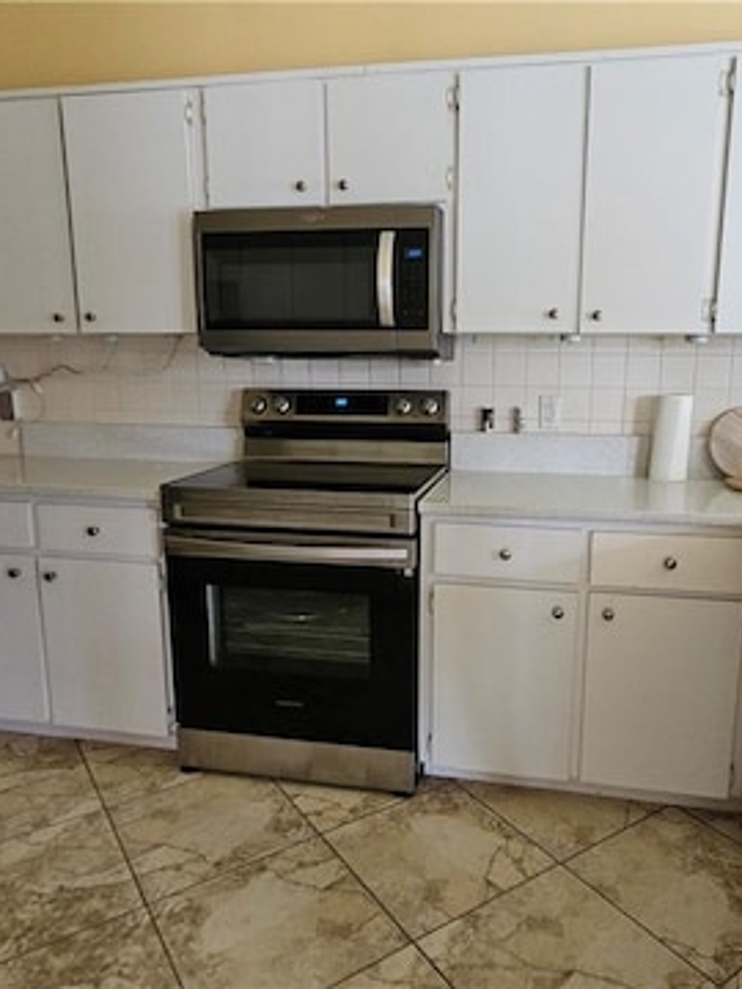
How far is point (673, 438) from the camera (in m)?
2.451
